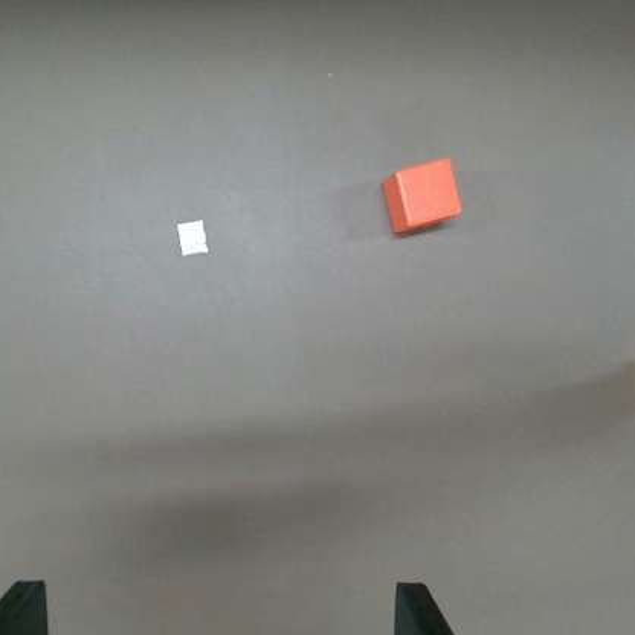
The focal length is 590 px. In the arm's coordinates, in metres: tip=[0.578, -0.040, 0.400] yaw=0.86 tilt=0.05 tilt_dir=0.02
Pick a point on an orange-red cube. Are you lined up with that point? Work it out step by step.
Orange-red cube: at (419, 191)
Spot straight below the gripper: (235, 385)
Offset right in the image: about 0.163 m
Offset up in the image: about 0.172 m
Image right, in the arm's axes = (cos(yaw), sin(yaw)) = (cos(0.86), sin(0.86)) = (0.652, 0.758)
Image up, in the arm's axes = (-sin(yaw), cos(yaw)) = (-0.758, 0.652)
Move = offset right * image right + offset up * image up = 0.163 * (0.652, 0.758) + 0.172 * (-0.758, 0.652) = (-0.024, 0.236) m
Goal = tip + move = (0.578, -0.040) + (-0.024, 0.236) = (0.554, 0.196) m
Length of the move = sqrt((-0.024)^2 + 0.236^2) = 0.237 m
Lined up (within 0.02 m)? 0.237 >= 0.02, so no
